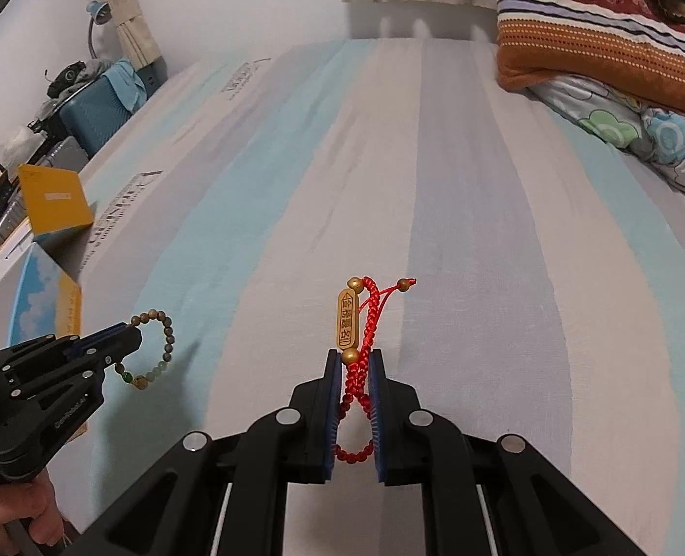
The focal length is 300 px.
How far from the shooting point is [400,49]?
680 millimetres

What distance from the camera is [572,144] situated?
0.40 meters

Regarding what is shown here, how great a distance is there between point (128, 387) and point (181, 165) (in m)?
0.42

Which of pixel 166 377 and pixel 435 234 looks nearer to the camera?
pixel 166 377

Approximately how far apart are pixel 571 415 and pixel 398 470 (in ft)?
0.70

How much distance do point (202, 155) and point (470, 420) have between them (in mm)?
579

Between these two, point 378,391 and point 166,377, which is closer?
point 378,391

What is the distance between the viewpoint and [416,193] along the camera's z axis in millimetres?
340

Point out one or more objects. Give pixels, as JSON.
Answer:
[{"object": "red braided cord bracelet", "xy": [367, 310]}, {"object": "yellow box", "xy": [55, 200]}]

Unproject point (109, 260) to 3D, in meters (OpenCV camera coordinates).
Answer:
(-0.357, -0.030, 0.358)

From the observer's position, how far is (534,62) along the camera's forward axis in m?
0.42

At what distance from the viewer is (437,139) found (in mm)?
414

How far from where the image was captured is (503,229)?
289 millimetres

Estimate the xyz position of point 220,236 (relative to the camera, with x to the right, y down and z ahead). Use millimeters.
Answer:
(-148, -51, 340)

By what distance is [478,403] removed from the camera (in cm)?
19.5

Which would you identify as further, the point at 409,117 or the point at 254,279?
the point at 409,117

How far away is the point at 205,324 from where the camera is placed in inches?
10.56

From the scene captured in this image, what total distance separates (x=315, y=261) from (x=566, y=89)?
65.0 centimetres
